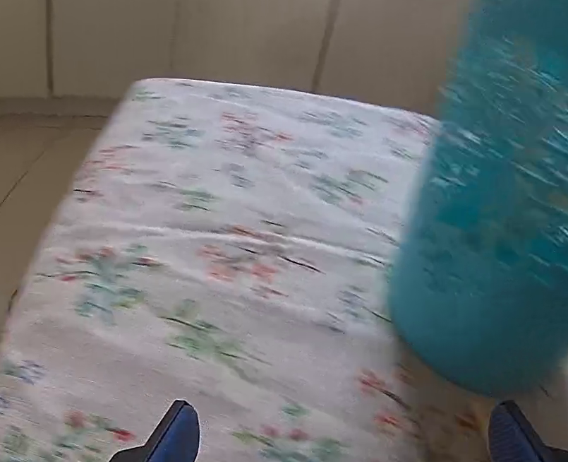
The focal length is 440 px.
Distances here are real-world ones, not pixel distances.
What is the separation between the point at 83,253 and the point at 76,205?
0.037 metres

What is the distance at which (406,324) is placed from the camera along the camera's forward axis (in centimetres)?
17.9

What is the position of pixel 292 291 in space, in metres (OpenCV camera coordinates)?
(0.004, 0.027, 0.194)

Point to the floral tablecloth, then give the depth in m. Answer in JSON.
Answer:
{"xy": [218, 327], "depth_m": 0.171}

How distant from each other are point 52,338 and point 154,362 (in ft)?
0.146

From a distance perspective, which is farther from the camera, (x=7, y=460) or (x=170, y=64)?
(x=170, y=64)

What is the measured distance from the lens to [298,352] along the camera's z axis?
169 millimetres

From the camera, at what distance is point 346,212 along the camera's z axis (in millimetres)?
246

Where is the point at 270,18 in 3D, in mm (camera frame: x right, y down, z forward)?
(-45, -507, 946)

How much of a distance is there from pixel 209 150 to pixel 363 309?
0.142m

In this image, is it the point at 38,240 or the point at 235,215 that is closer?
the point at 235,215

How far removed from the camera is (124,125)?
0.276 meters

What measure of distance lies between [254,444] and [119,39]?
3.604ft

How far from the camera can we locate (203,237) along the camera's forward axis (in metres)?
0.210

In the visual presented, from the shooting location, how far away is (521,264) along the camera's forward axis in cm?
12.3

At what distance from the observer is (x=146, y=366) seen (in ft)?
0.497

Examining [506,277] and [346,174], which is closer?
[506,277]

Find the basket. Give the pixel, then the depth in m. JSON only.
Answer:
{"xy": [564, 186], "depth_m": 0.102}

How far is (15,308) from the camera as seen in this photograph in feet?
0.528
